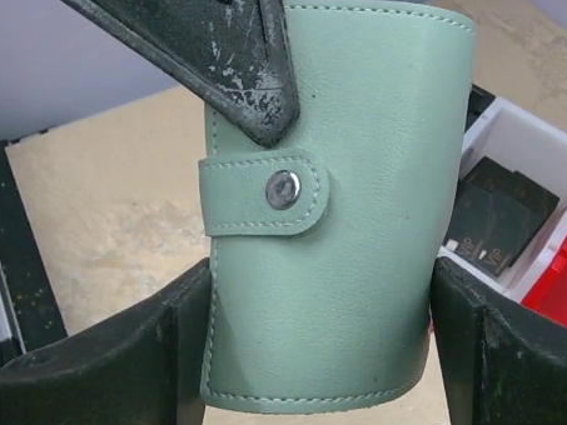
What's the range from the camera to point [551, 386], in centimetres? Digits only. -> 6.4
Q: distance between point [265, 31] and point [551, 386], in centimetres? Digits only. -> 8.9
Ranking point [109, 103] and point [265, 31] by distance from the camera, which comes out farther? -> point [109, 103]
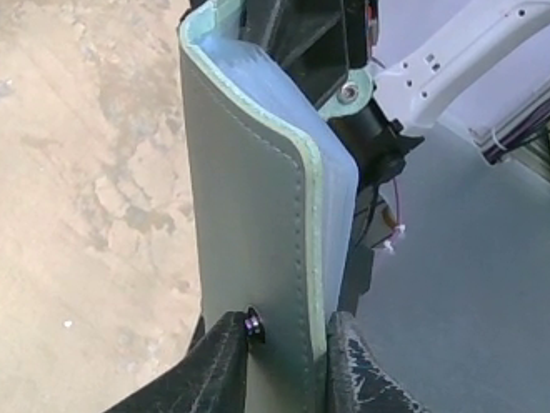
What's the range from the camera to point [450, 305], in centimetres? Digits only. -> 74.3
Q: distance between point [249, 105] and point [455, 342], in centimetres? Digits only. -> 64.8
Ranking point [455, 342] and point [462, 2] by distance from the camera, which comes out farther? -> point [462, 2]
